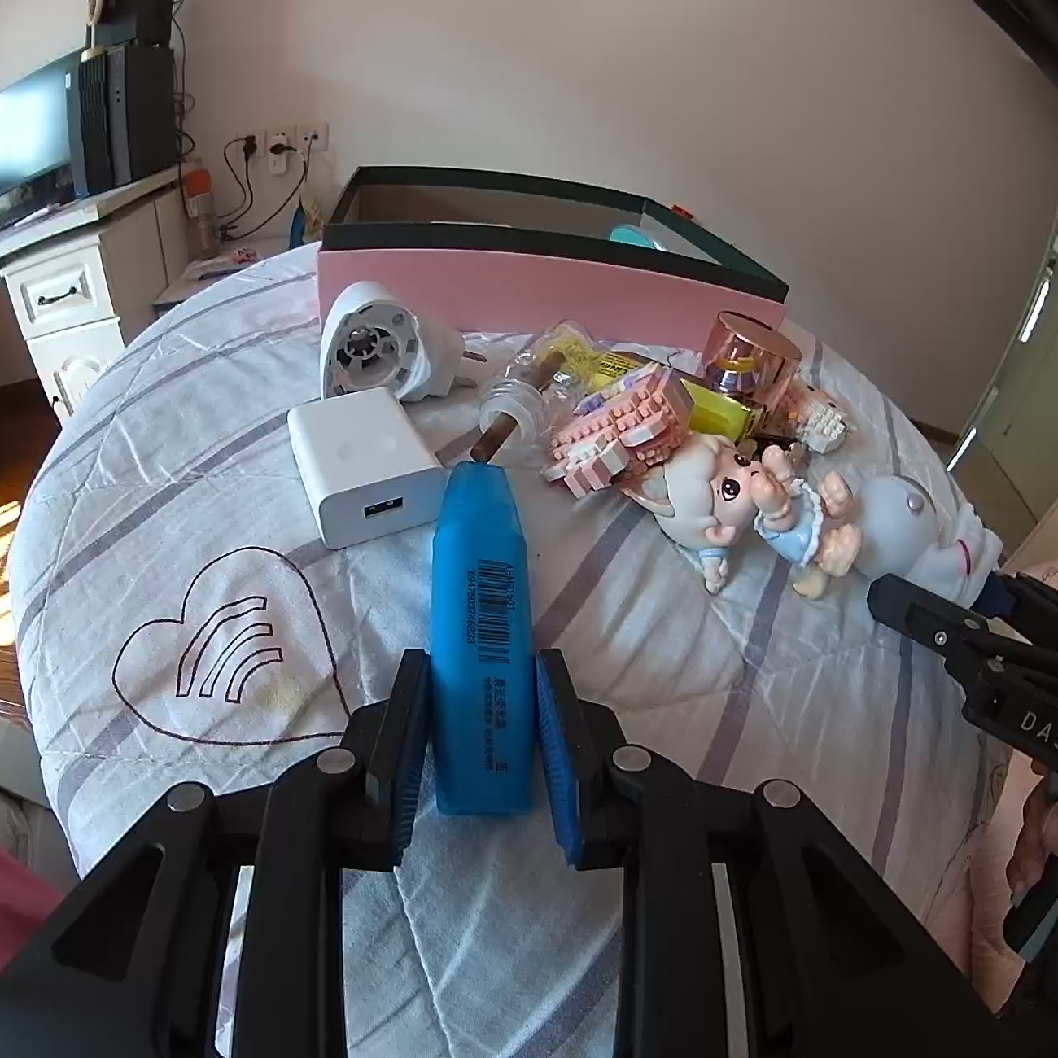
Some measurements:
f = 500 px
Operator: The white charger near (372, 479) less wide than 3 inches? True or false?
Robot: True.
